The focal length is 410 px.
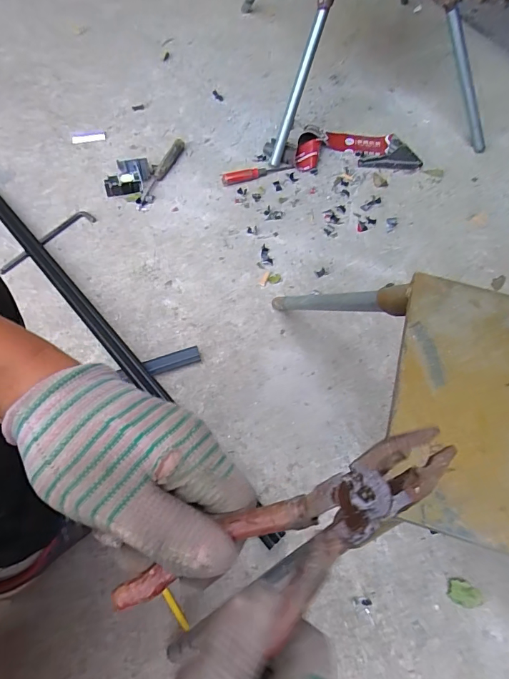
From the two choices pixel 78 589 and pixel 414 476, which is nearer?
pixel 414 476

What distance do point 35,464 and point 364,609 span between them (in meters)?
0.579

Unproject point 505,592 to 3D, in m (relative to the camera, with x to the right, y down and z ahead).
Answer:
(0.370, 0.373, 0.611)

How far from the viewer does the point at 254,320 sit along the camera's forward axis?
31.98 inches

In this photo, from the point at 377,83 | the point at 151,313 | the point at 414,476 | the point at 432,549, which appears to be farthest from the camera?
the point at 377,83

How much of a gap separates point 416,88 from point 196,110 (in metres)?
0.623

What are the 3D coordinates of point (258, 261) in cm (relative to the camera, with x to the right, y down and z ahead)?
(0.8, -16.4, 87.7)

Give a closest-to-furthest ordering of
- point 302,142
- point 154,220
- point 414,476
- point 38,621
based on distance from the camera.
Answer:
point 414,476
point 38,621
point 154,220
point 302,142

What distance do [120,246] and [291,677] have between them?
2.778ft

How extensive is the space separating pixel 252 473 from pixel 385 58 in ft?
4.162

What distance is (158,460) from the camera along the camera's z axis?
0.648ft

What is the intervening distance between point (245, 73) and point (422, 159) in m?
0.579

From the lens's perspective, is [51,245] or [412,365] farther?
[51,245]

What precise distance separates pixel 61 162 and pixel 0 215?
0.211 m

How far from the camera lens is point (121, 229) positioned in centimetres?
90.9

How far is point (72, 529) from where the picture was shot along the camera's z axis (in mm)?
547

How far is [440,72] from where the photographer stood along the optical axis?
1173 mm

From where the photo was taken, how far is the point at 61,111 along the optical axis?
1.092 meters

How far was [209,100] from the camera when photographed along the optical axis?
1130mm

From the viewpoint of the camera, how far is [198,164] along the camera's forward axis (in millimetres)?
1001

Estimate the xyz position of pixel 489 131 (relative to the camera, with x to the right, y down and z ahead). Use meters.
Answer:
(0.614, -0.545, 1.083)

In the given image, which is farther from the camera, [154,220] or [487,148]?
[487,148]

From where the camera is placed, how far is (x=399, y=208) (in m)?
0.955
